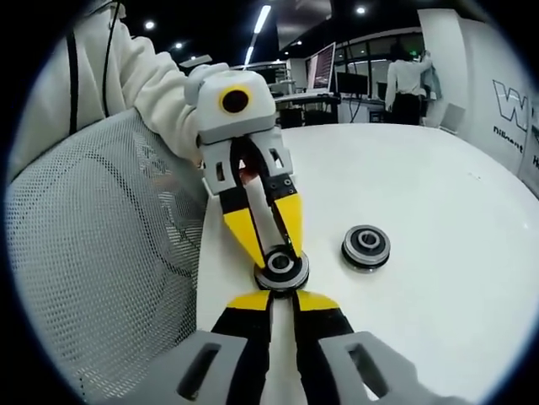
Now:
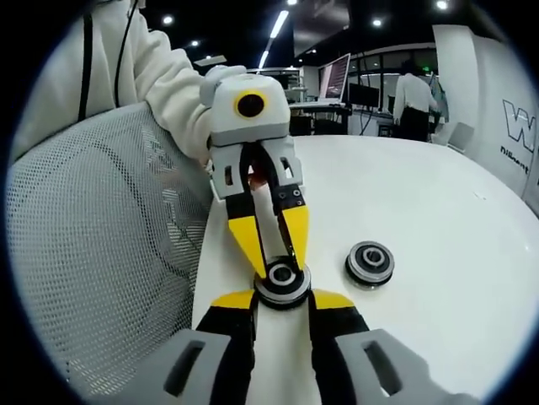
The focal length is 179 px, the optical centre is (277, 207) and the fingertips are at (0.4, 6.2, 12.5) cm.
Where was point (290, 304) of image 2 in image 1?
[290, 291]
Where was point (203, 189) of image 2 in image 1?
[198, 189]
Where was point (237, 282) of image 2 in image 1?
[238, 275]
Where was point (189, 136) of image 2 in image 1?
[179, 137]
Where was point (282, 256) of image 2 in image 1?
[279, 245]
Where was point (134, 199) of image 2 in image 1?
[131, 204]
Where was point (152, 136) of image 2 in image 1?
[143, 141]
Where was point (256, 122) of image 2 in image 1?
[242, 117]
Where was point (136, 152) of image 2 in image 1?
[129, 158]
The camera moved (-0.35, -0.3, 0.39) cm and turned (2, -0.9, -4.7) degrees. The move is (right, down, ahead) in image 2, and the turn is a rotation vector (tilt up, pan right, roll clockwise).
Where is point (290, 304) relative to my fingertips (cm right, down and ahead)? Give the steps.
In image 1: (290, 291)
Lens distortion: too large to triangulate
Depth ≈ 11.2 cm
Right of the camera ≈ 0.9 cm
Down from the camera ≈ 6.8 cm
Offset = (right, down, depth) - fingertips = (0.9, 6.8, 11.2) - (0.4, 6.2, 12.5) = (0.5, 0.6, -1.3) cm
Between the fingers? yes
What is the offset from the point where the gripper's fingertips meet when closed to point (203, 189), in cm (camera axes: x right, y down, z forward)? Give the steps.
In image 1: (198, 189)
Lens distortion: small
Without the rotation = (198, 189) rotated by (-2, 0.9, 4.7) degrees = (203, 189)
Shift in x = 203 - 203 = 0 px, too small to triangulate
Depth ≈ 27.3 cm
Right of the camera ≈ -12.0 cm
Down from the camera ≈ -2.9 cm
Offset = (right, down, depth) - fingertips = (-12.0, -2.9, 27.3) - (0.4, 6.2, 12.5) = (-12.4, -9.1, 14.8) cm
Between the fingers? no
